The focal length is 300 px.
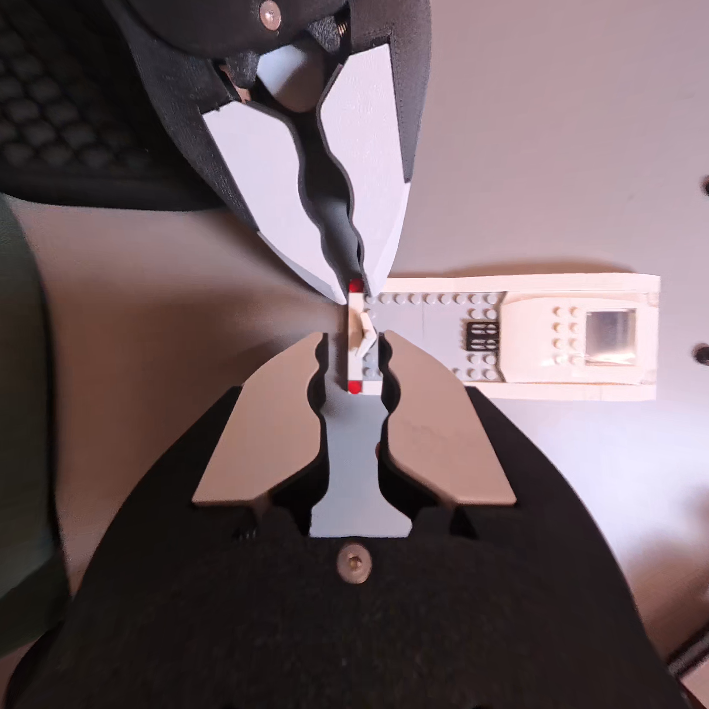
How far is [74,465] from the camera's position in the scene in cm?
17.8

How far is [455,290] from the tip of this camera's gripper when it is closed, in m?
0.063

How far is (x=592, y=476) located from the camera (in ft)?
0.539

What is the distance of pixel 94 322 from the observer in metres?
0.177

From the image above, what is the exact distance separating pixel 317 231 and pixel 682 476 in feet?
0.757

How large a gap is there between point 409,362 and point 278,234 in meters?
0.078

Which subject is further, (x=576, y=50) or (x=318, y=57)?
(x=576, y=50)

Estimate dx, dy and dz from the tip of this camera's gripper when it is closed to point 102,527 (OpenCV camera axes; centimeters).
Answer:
(-15.0, 11.1, 3.3)

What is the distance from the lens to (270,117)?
0.104 metres

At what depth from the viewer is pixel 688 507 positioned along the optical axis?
0.162 meters

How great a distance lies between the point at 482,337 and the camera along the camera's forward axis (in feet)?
0.517

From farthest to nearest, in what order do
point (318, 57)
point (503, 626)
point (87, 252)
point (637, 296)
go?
point (87, 252)
point (637, 296)
point (318, 57)
point (503, 626)

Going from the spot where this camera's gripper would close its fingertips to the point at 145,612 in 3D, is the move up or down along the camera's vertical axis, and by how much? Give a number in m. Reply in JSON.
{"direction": "down", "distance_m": 0.047}

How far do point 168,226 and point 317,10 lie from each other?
134 mm

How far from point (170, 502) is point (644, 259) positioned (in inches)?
9.22

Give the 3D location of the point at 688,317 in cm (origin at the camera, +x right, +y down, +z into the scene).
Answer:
(18.0, -2.0, 16.0)

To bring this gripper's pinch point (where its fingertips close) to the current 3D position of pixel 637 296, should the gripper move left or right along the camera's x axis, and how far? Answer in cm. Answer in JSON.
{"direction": "right", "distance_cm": 14.5}

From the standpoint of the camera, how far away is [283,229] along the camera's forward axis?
127 millimetres

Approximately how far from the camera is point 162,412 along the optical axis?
0.576ft

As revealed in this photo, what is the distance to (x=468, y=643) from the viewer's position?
41mm

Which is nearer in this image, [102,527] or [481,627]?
[481,627]

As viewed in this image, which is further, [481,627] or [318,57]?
[318,57]

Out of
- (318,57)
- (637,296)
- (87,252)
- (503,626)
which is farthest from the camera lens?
(87,252)

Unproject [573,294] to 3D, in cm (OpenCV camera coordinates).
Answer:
(11.2, -3.0, 15.2)

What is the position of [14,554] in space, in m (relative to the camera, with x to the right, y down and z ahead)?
(-0.179, 0.105, 0.156)

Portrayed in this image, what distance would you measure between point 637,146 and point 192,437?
0.820ft

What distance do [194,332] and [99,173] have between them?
0.093 m
